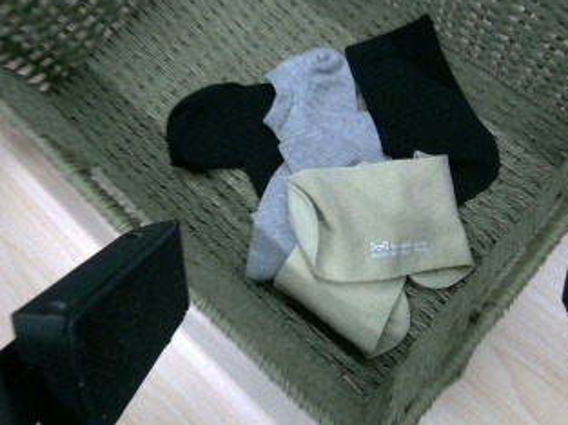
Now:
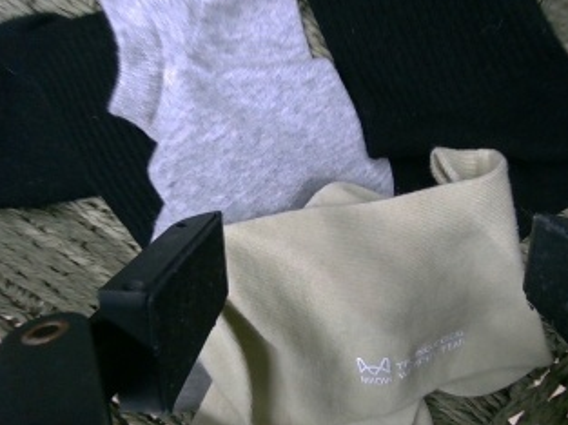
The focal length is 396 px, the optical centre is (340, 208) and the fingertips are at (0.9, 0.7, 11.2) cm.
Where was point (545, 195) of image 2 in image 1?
[468, 181]
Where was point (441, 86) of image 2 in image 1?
[420, 128]
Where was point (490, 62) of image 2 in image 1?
[443, 120]
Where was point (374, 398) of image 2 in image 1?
[377, 267]
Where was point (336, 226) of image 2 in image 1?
[367, 175]
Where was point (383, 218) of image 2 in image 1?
[388, 170]
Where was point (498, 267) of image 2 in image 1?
[445, 206]
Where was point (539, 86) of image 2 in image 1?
[466, 132]
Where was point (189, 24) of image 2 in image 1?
[307, 90]
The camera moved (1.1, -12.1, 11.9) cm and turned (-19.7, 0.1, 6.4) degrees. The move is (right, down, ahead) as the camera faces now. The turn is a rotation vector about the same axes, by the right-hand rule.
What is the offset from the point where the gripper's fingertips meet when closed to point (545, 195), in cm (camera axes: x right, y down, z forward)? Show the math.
In image 1: (468, 181)
Lens distortion: small
Without the rotation = (468, 181) rotated by (19.7, -0.1, -6.4) degrees = (467, 19)
Parallax in y = 19 − 195 = -176 px
Pixels from centre = 19 − 208 = -189 px
Depth = (focal length × move down − pixels from centre × move ahead) / parallax = (396 × (-12.1) − (-189) × 11.9) / (-176) = (-4791.6 − (-2249.1)) / (-176) = -2542.5 / (-176) = 14.4 cm
Right of the camera = (x − centre x) × depth / focal length = (545 − 340) × 14.4 / 396 = 7.5 cm
Down from the camera = (y − centre y) × depth / focal length = (195 − 208) × 14.4 / 396 = -0.5 cm
From the fingertips = (right, down, depth) − fingertips = (7.5, -0.5, 14.4) − (0.9, 0.7, 11.2) = (6.6, -1.2, 3.2) cm
Would the fingertips close on that exact spot? no
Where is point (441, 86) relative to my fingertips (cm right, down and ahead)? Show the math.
In image 1: (420, 128)
Lens distortion: small
Without the rotation = (420, 128) rotated by (19.7, -0.1, -6.4) degrees = (412, -41)
Parallax in y = -41 − 86 = -127 px
Pixels from centre = -41 − 208 = -249 px
Depth = (focal length × move down − pixels from centre × move ahead) / parallax = (396 × (-12.1) − (-249) × 11.9) / (-127) = (-4791.6 − (-2963.1)) / (-127) = -1828.5 / (-127) = 14.4 cm
Right of the camera = (x − centre x) × depth / focal length = (441 − 340) × 14.4 / 396 = 3.7 cm
Down from the camera = (y − centre y) × depth / focal length = (86 − 208) × 14.4 / 396 = -4.4 cm
From the fingertips = (right, down, depth) − fingertips = (3.7, -4.4, 14.4) − (0.9, 0.7, 11.2) = (2.8, -5.1, 3.2) cm
Would the fingertips close on that exact spot? no
